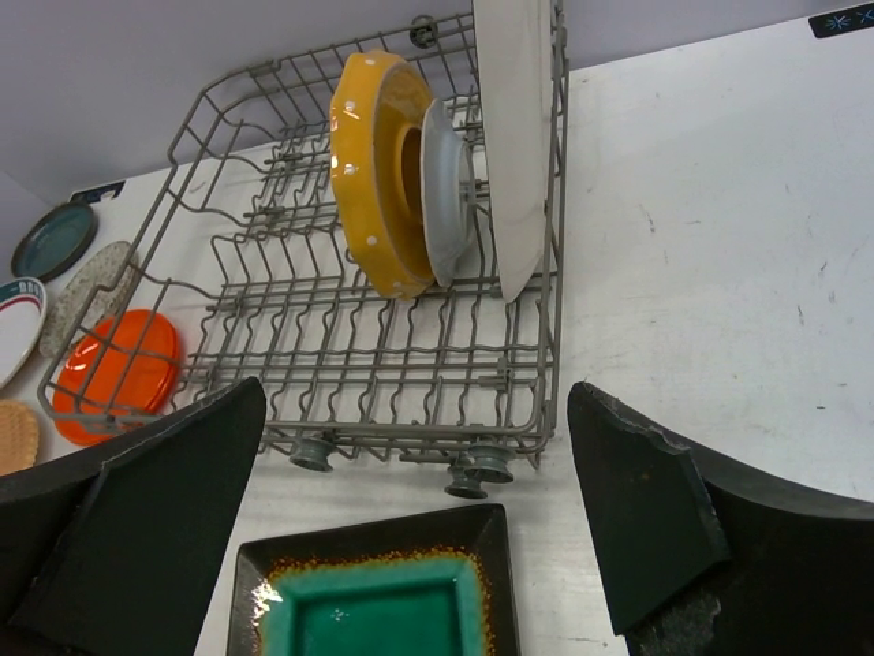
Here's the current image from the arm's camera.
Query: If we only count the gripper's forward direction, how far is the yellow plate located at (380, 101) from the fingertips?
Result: 26.8 cm
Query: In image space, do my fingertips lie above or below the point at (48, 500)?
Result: above
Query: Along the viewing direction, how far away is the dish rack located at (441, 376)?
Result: 43.5 cm
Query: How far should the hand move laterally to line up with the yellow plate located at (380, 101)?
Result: 3.4 cm left
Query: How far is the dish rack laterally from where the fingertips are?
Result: 0.9 cm right
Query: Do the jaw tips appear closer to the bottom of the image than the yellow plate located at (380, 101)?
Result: yes
